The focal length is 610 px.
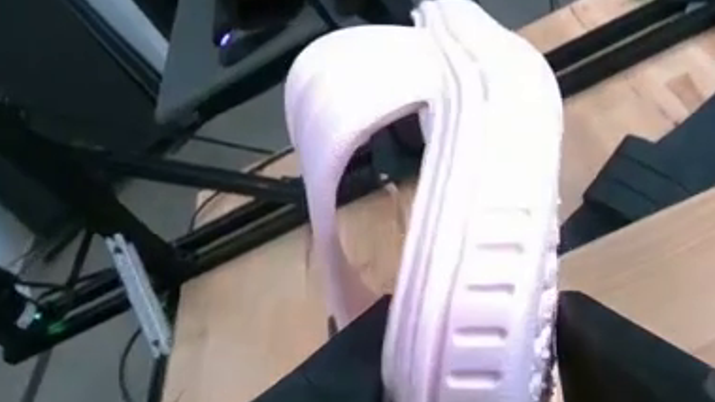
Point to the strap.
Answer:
(355, 110)

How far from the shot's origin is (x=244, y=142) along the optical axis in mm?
1016

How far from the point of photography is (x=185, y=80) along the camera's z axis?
3.799 ft

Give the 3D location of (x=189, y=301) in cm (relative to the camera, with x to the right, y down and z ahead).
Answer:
(-20.8, 12.6, 79.9)

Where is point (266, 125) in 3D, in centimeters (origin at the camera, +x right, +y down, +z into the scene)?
(-14.1, -12.1, 101.3)

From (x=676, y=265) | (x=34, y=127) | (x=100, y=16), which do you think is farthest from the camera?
(x=100, y=16)

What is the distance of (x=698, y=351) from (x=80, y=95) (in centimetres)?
343.2

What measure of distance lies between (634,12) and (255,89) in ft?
2.104

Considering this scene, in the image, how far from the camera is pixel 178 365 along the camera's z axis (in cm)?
72.2

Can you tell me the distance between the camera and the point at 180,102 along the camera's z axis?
110.3 centimetres

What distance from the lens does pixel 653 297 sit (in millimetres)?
311

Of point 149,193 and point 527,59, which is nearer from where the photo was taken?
point 527,59

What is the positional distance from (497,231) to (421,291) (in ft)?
0.044

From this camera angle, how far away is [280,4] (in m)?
0.307

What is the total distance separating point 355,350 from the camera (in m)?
0.080

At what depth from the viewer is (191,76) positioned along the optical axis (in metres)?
1.155

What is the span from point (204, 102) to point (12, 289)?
41.2 centimetres

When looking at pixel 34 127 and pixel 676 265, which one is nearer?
pixel 676 265
